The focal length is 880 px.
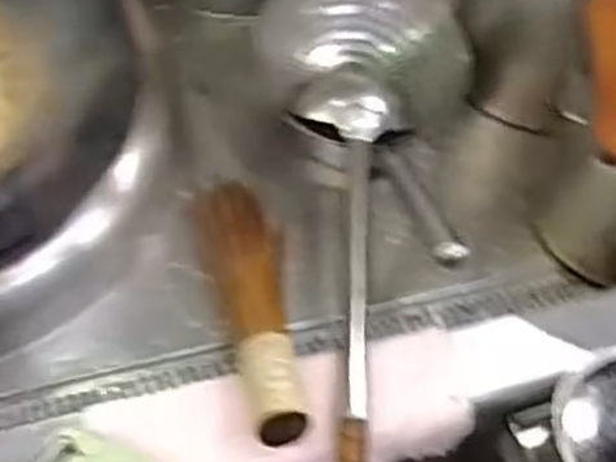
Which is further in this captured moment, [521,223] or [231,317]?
[521,223]

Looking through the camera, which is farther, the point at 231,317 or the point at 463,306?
the point at 463,306

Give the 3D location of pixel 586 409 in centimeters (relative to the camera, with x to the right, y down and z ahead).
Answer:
(24.2, 15.5, 79.2)

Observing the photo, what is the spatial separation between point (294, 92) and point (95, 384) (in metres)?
0.38

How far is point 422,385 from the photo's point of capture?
79.9 centimetres

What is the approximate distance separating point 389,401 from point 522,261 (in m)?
0.26

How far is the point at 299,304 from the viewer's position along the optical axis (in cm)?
91.7

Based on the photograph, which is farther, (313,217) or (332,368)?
(313,217)

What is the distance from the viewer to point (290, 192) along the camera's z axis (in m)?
0.96

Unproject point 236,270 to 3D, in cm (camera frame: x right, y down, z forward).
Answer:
(-6.8, 3.7, 82.2)

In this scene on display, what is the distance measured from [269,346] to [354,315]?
0.10 metres

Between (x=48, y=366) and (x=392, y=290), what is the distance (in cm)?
36.9

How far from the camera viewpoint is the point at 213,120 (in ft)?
3.12

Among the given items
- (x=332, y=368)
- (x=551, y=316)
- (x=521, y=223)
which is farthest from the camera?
(x=521, y=223)

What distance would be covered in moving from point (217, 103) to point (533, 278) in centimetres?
38.4

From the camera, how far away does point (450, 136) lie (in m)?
1.06

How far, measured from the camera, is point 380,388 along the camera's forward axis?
2.594 ft

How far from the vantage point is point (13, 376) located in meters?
0.84

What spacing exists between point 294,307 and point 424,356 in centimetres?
15.9

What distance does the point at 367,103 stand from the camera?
1.01 metres

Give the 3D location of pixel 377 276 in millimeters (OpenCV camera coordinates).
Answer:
(74, 48, 962)

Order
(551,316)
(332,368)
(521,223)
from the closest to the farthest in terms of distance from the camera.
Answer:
(332,368)
(551,316)
(521,223)

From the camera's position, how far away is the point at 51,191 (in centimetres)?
78.9
